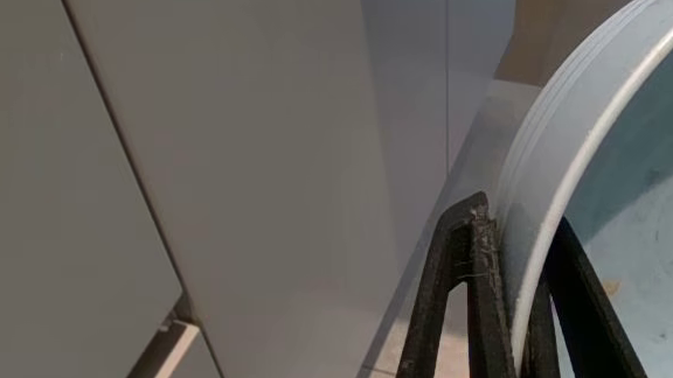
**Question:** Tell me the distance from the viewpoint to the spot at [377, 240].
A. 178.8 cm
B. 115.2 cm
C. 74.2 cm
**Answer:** C. 74.2 cm

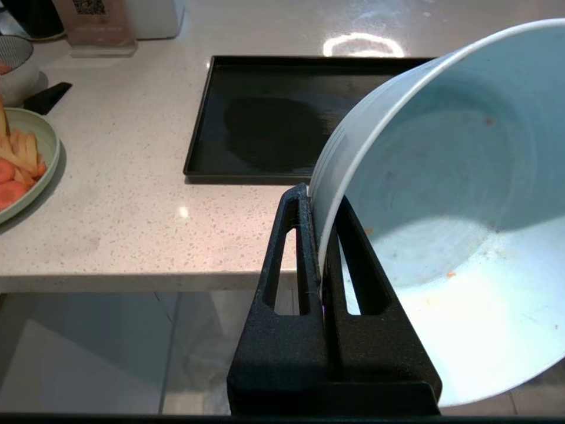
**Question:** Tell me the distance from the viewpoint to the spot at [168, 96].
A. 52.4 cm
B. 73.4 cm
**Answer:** A. 52.4 cm

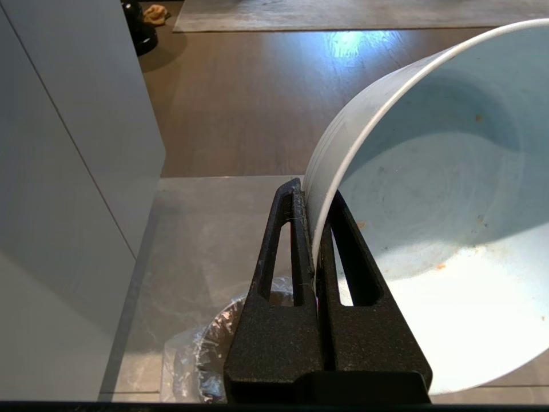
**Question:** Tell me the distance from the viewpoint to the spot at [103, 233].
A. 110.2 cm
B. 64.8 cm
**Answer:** B. 64.8 cm

